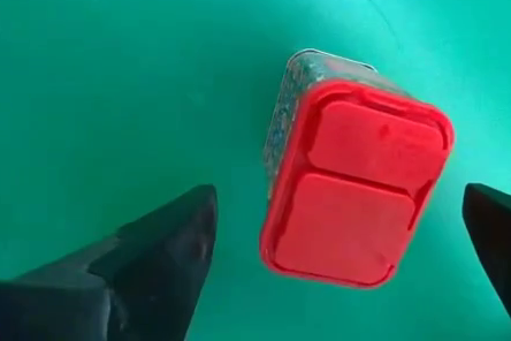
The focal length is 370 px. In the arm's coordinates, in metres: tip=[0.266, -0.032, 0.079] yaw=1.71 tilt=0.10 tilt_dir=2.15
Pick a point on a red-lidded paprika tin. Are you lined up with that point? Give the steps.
Red-lidded paprika tin: pixel (353, 183)
Going straight down, the gripper lands at: (343, 192)
Offset right in the picture ≈ 0.003 m
Offset up in the picture ≈ 0.003 m
Picture right, in the arm's axes = (cos(yaw), sin(yaw)) = (cos(1.71), sin(1.71)) = (-0.139, 0.990)
Picture up, in the arm's axes = (-sin(yaw), cos(yaw)) = (-0.990, -0.139)
Move = offset right · picture right + offset up · picture up = 0.003 · (-0.139, 0.990) + 0.003 · (-0.990, -0.139) = (-0.003, 0.003) m
Goal = tip + move = (0.266, -0.032) + (-0.003, 0.003) = (0.263, -0.029) m
Distance to move = √((-0.003)² + 0.003²) = 0.004 m
Lined up (within 0.02 m)? 0.004 < 0.02, so yes
